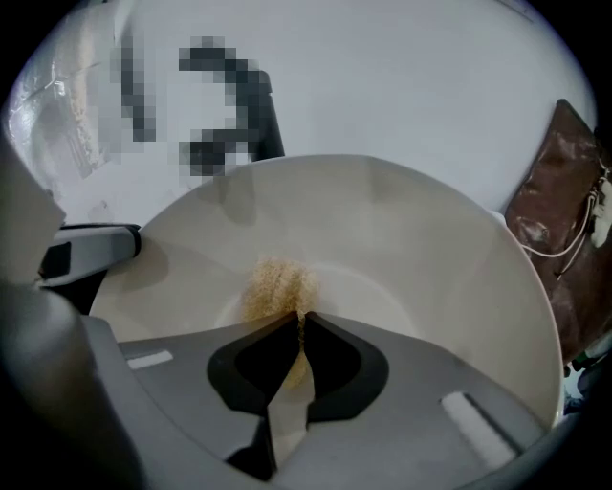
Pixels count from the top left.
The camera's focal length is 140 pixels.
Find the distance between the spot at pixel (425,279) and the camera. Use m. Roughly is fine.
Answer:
About 0.10 m.
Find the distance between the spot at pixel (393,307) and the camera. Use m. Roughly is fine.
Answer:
About 0.11 m.
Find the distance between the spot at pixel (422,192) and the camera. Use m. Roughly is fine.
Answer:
About 0.09 m.
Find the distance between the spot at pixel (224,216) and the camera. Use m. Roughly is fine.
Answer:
About 0.12 m.
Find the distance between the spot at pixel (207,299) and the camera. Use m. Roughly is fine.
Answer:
About 0.12 m.
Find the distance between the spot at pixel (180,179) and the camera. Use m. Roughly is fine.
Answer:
About 0.28 m.
